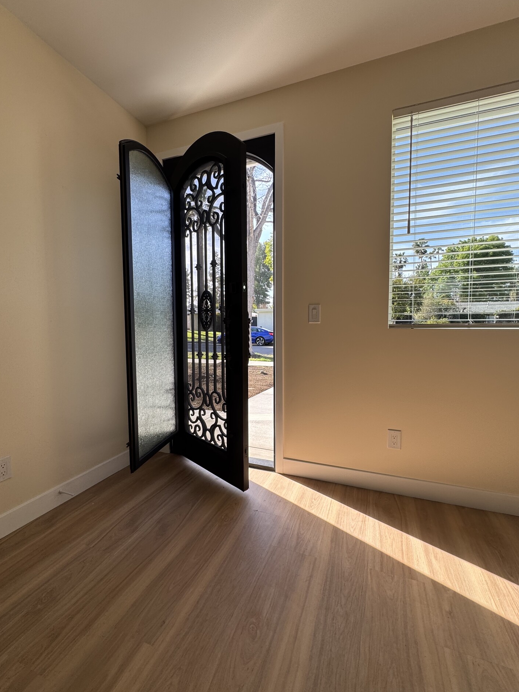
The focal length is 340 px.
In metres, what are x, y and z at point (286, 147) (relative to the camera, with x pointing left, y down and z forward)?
(-0.18, -1.31, 2.21)

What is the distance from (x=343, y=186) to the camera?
2087 millimetres

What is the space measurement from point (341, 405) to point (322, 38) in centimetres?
208

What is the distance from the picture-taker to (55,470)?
79.9 inches

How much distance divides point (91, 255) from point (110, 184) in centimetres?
55

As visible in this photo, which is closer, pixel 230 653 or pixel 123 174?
pixel 230 653

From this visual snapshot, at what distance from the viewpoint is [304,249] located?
2.21 m

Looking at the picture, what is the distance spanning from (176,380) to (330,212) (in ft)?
5.23

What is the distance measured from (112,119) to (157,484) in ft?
8.28

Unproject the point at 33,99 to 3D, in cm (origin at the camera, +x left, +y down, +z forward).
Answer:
(123, -134, 183)

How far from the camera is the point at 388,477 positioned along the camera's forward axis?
2127mm

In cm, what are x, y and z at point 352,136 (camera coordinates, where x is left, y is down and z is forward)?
(-57, -128, 204)

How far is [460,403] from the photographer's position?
194 centimetres

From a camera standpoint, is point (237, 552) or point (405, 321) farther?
point (405, 321)

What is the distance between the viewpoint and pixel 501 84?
1.74m

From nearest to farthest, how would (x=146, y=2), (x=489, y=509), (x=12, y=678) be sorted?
(x=12, y=678), (x=146, y=2), (x=489, y=509)

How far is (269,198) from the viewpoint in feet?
10.4

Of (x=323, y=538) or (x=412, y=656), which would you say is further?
(x=323, y=538)

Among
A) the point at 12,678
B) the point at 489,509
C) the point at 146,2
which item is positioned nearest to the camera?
the point at 12,678

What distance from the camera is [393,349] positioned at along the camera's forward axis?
6.74 feet

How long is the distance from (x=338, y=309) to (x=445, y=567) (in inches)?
55.8

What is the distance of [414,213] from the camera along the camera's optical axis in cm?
199

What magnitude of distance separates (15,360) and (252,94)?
7.25 feet
